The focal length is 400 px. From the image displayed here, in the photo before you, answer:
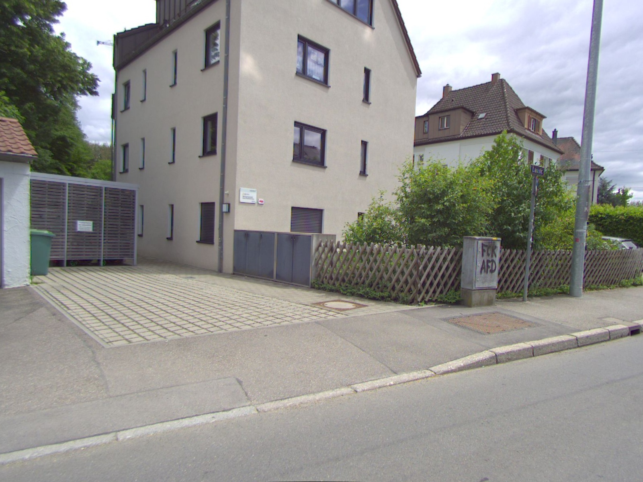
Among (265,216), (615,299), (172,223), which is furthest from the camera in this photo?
(172,223)

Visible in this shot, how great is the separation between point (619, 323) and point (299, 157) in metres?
9.87

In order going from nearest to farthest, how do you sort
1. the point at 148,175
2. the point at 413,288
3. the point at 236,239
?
the point at 413,288 < the point at 236,239 < the point at 148,175

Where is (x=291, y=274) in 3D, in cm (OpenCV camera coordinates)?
(-77, 79, 987)

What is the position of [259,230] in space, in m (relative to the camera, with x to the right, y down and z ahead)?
(-1.69, -0.28, 10.80)

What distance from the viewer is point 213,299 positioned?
7380 millimetres

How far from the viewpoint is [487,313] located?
23.3 feet

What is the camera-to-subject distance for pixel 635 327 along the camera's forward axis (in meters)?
7.46

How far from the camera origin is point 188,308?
21.4ft

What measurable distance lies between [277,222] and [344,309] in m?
6.78

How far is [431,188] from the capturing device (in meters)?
8.28

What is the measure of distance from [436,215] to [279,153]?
6586 mm

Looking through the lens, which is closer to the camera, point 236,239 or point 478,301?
point 478,301

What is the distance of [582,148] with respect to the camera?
9632mm

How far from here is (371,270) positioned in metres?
8.33

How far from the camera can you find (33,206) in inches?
423

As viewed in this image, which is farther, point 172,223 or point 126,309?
point 172,223

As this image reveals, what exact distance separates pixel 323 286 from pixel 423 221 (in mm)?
2693

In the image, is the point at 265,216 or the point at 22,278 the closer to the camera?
the point at 22,278

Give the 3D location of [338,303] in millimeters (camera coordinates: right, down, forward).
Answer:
(311, 1109, 7367)

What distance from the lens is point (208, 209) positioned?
12.9 meters

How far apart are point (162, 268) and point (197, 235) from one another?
79.3 inches

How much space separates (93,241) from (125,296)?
5.54 metres
